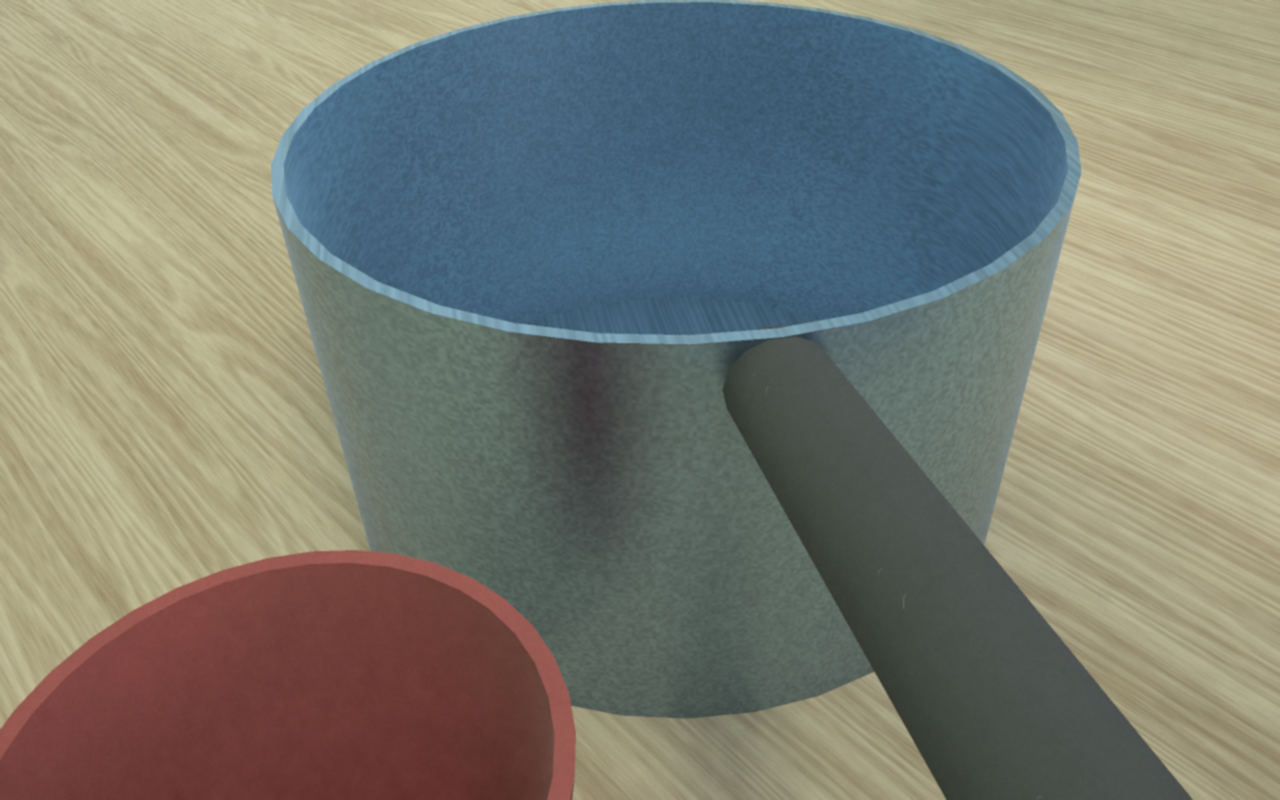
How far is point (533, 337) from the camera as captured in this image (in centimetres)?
21.3

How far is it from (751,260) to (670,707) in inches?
7.48

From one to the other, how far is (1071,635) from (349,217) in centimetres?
23.2

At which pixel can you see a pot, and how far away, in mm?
[638,435], 224 mm

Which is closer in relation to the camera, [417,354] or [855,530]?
[855,530]

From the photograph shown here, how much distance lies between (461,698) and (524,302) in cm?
23.6

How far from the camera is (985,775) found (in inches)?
4.66

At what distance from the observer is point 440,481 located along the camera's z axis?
0.253m

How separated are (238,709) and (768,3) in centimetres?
27.0

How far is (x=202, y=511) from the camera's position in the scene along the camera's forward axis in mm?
347

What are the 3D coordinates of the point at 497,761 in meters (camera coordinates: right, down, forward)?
(-0.024, 0.062, 0.193)

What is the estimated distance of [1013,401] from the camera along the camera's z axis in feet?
0.897

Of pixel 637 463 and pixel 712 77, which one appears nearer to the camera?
pixel 637 463

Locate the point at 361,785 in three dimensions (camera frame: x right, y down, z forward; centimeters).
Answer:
(-5.2, 7.3, 21.2)

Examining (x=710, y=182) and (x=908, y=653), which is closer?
(x=908, y=653)

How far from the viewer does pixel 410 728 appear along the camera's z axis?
0.667ft

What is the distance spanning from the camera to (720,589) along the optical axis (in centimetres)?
25.2

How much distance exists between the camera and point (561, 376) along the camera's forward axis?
8.56 inches
